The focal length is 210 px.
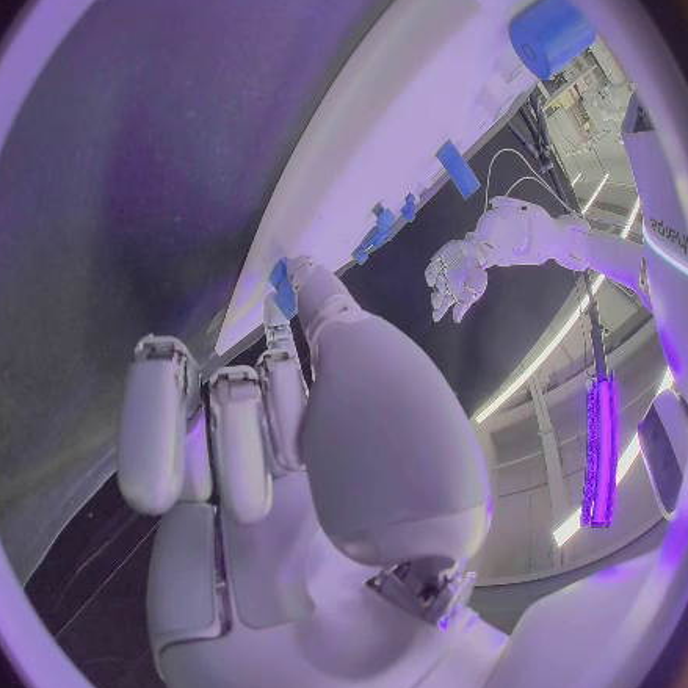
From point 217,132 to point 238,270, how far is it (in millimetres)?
64

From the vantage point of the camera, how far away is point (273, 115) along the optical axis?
40 mm

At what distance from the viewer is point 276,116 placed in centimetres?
4.1

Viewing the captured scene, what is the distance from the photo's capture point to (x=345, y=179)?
0.063 meters

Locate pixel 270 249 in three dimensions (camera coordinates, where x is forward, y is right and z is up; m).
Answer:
(0.090, -0.034, 0.035)

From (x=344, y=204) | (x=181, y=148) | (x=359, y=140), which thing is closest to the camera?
(x=181, y=148)

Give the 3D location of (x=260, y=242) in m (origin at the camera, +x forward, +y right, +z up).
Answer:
(0.081, -0.035, 0.035)

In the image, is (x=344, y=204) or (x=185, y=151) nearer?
(x=185, y=151)

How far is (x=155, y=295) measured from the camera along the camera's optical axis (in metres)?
0.054

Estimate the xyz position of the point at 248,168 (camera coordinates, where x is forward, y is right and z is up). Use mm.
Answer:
(49, -27, 41)

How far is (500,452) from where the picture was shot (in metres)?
2.308

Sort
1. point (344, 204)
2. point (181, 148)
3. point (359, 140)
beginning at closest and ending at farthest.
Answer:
point (181, 148), point (359, 140), point (344, 204)

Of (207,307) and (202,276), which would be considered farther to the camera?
(207,307)

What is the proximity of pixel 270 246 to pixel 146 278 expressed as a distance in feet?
0.174

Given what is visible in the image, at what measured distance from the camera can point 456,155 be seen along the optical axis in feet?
0.363

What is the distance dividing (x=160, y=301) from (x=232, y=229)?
34 mm

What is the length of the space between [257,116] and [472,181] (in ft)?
0.465

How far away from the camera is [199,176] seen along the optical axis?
0.038 meters

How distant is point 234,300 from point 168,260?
5.9 centimetres

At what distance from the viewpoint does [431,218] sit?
28.45 inches

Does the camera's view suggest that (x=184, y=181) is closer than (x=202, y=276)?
Yes

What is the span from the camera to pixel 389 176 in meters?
0.095

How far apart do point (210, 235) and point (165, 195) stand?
0.99 inches
